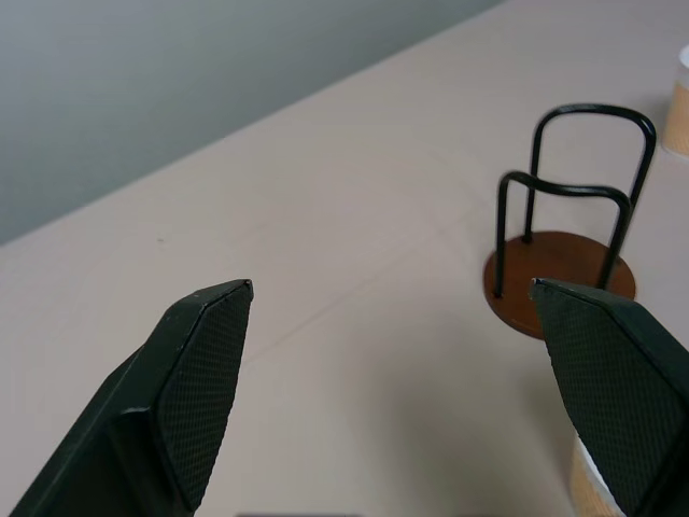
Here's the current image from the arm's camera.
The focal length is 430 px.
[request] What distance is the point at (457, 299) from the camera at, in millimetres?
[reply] 329 mm
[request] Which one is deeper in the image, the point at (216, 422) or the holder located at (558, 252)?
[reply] the holder located at (558, 252)
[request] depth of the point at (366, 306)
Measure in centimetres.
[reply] 34.4 cm
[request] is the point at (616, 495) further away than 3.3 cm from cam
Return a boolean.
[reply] true
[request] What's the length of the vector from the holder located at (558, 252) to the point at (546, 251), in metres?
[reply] 0.008 m
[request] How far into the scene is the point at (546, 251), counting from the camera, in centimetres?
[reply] 33.1 cm
